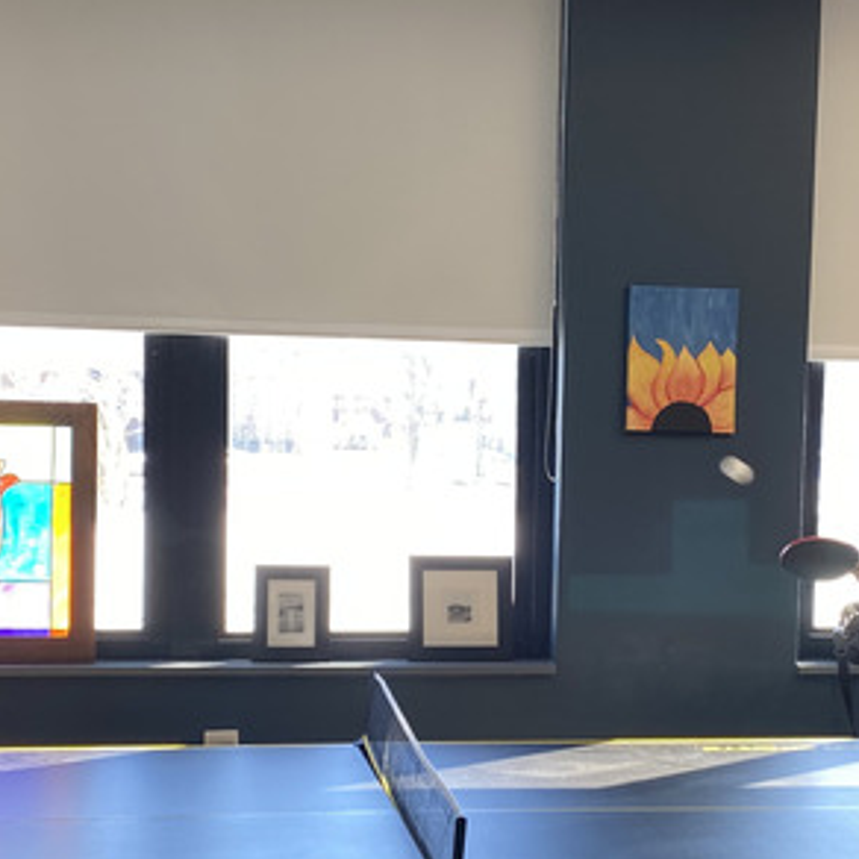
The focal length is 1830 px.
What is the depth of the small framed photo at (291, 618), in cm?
454.3
